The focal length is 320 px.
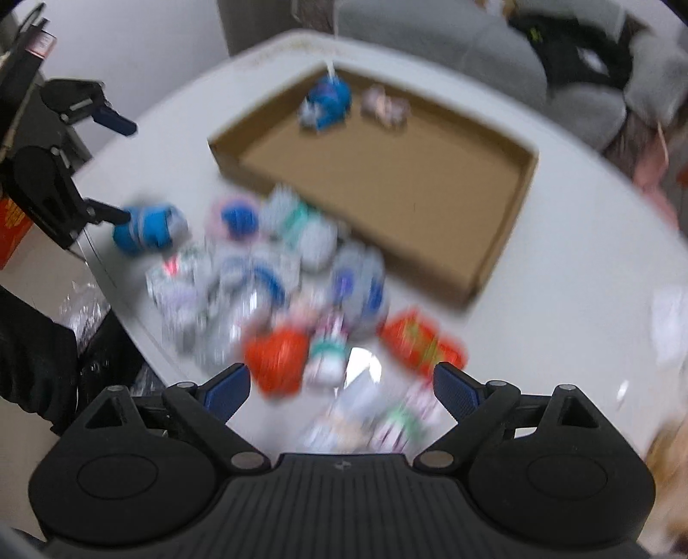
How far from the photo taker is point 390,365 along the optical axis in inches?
9.62

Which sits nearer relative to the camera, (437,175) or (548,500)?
(548,500)

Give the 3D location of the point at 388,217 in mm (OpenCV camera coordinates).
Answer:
(35, -76, 298)

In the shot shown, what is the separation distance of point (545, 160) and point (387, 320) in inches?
13.44

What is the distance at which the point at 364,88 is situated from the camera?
1.162ft

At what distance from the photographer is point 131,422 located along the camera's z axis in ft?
0.205

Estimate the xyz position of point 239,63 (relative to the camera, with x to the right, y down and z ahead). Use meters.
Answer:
(-0.207, -0.434, 0.444)

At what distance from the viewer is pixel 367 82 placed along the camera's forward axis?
1.136ft

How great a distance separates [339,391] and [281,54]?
0.581 m

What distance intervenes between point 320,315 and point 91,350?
397mm

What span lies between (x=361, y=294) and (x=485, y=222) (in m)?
0.159

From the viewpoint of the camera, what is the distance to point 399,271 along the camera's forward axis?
264 mm

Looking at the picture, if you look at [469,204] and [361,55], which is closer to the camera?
[469,204]

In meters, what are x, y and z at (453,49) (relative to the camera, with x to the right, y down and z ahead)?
(0.307, -0.743, 0.701)

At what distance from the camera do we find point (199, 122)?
369 millimetres

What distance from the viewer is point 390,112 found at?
33.4 cm

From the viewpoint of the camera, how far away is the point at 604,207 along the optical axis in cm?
33.0

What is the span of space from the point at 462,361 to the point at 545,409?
0.543 ft

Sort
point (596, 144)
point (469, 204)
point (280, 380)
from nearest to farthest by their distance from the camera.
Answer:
point (280, 380)
point (469, 204)
point (596, 144)

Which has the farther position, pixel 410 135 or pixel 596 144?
pixel 596 144

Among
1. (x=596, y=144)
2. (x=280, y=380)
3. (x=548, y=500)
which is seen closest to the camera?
(x=548, y=500)

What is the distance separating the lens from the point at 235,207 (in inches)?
10.53

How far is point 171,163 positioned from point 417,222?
31.5 cm
